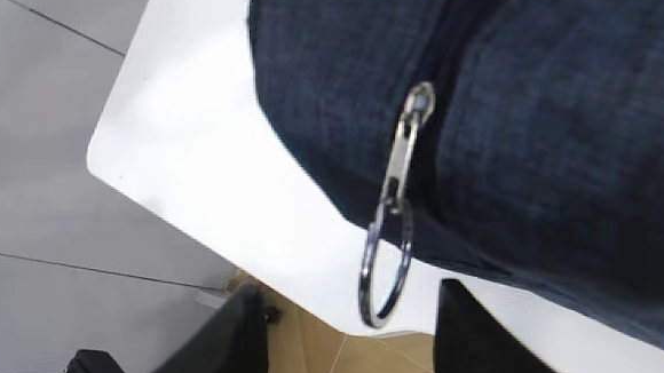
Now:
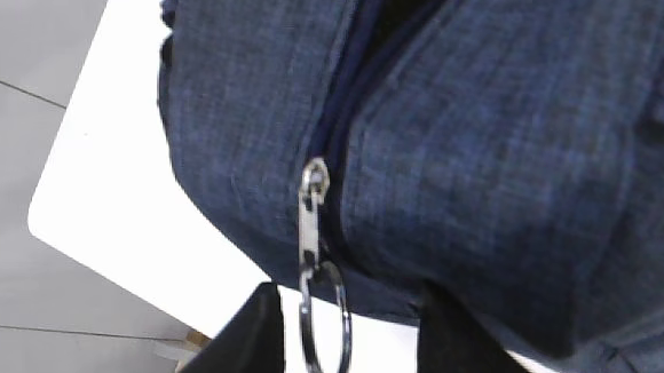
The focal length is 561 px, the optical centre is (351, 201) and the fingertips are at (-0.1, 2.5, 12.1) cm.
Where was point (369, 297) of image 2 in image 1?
[436, 243]
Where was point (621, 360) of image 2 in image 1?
out of view
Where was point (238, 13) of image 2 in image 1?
out of view
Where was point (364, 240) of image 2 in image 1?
[459, 174]
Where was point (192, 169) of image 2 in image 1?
[278, 92]
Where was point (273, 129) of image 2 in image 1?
[373, 53]
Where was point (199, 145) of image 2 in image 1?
[289, 67]
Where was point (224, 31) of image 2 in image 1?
out of view
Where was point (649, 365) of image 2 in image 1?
out of view
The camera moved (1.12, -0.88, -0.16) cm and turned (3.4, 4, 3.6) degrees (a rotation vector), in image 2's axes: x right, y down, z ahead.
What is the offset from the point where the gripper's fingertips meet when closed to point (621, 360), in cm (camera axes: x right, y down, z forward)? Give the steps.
Same point in image 1: out of view, so can't triangulate
Depth by eye ≈ 15.4 cm
Right of the camera = (x - centre x) * depth / focal length = (621 - 351) * 15.4 / 561 = 7.4 cm
Down from the camera = (y - centre y) * depth / focal length = (360 - 201) * 15.4 / 561 = 4.4 cm
Offset = (right, down, depth) - fingertips = (7.4, 4.4, 15.4) - (-0.1, 2.5, 12.1) = (7.5, 1.9, 3.3) cm
Between the fingers? no
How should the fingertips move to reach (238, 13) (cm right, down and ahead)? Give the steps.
Same point in image 1: out of view, so can't triangulate
Depth by eye ≈ 13.0 cm
Right of the camera = (x - centre x) * depth / focal length = (238 - 351) * 13.0 / 561 = -2.6 cm
Down from the camera = (y - centre y) * depth / focal length = (13 - 201) * 13.0 / 561 = -4.4 cm
Offset = (right, down, depth) - fingertips = (-2.6, -4.4, 13.0) - (-0.1, 2.5, 12.1) = (-2.5, -6.9, 0.9) cm
Between the fingers? no
